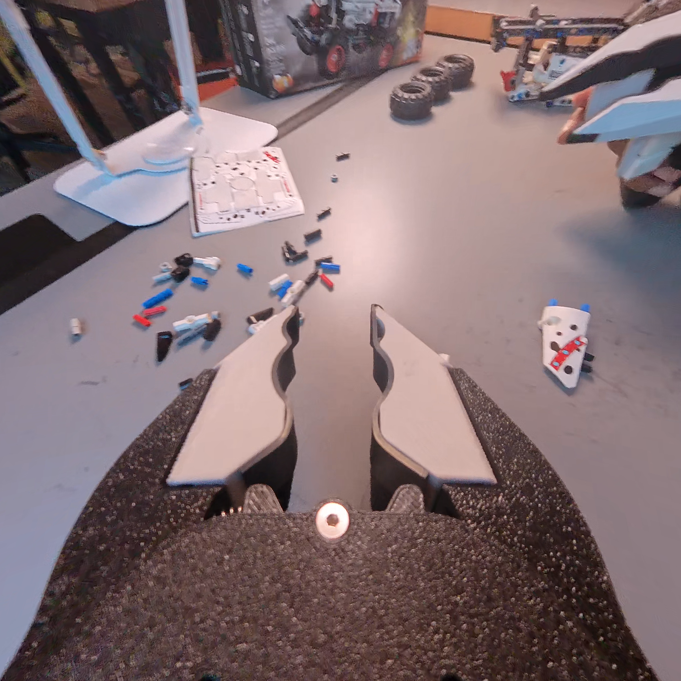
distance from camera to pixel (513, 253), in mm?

Around 243 mm

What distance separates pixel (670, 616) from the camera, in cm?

Around 12.5 cm

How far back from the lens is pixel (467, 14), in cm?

Around 49.1 cm

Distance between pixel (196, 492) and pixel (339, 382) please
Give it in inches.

Around 5.2 in

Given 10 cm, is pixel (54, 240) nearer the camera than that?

No

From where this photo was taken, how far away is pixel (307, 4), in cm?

Around 36.0 cm

